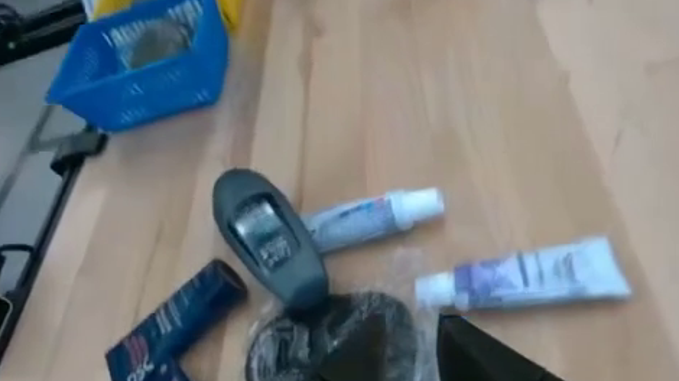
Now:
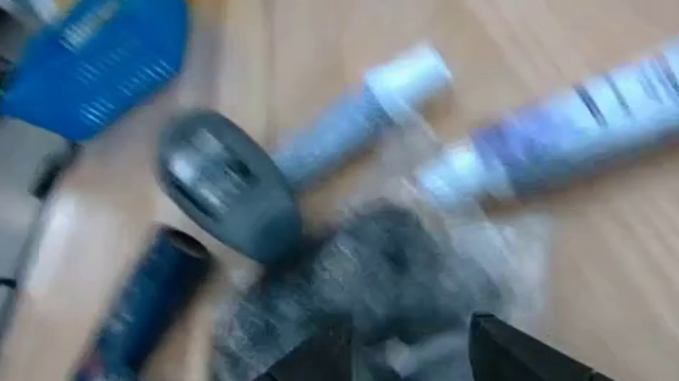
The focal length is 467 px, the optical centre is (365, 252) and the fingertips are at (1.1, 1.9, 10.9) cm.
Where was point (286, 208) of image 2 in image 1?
[317, 274]
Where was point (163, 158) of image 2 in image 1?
[221, 204]
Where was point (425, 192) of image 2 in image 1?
[416, 292]
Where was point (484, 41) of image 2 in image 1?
[470, 189]
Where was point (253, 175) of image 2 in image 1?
[296, 244]
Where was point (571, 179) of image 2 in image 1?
[501, 313]
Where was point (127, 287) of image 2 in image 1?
[180, 299]
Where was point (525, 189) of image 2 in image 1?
[475, 309]
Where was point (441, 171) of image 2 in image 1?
[430, 283]
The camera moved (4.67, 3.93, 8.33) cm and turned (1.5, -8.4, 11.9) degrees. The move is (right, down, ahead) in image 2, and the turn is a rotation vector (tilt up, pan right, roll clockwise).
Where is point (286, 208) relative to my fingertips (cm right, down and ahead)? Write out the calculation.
Same point in image 1: (317, 274)
Lens distortion: small
With the camera's turn undone = (317, 274) rotated by (-1.5, 8.4, -11.9) degrees = (392, 288)
Shift in x = 392 - 286 = 106 px
Pixels from centre = 392 - 365 = 27 px
Depth = (focal length * move right - pixels from centre * move ahead) / shift = (467 * 4.67 - 27 * 8.33) / 106 = (2180.89 - 224.91) / 106 = 1955.98 / 106 = 18.5 cm
Right of the camera = (x - centre x) * depth / focal length = (286 - 365) * 18.5 / 467 = -3.1 cm
Down from the camera = (y - centre y) * depth / focal length = (208 - 252) * 18.5 / 467 = -1.7 cm
Offset = (right, down, depth) - fingertips = (-3.1, -1.7, 18.5) - (1.1, 1.9, 10.9) = (-4.2, -3.6, 7.6) cm
If I closed now, would that point be between the fingertips? no
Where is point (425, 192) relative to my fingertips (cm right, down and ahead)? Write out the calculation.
Same point in image 1: (416, 292)
Lens distortion: small
With the camera's turn undone = (416, 292) rotated by (-1.5, 8.4, -11.9) degrees = (495, 287)
Shift in y = 287 - 192 = 95 px
Pixels from centre = 287 - 252 = 35 px
Depth = (focal length * move down - pixels from centre * move ahead) / shift = (467 * 3.93 - 35 * 8.33) / 95 = (1835.31 - 291.55) / 95 = 1543.76 / 95 = 16.3 cm
Right of the camera = (x - centre x) * depth / focal length = (425 - 365) * 16.3 / 467 = 2.1 cm
Down from the camera = (y - centre y) * depth / focal length = (192 - 252) * 16.3 / 467 = -2.1 cm
Offset = (right, down, depth) - fingertips = (2.1, -2.1, 16.3) - (1.1, 1.9, 10.9) = (1.0, -4.0, 5.4) cm
If I closed now, would that point be between the fingertips? no
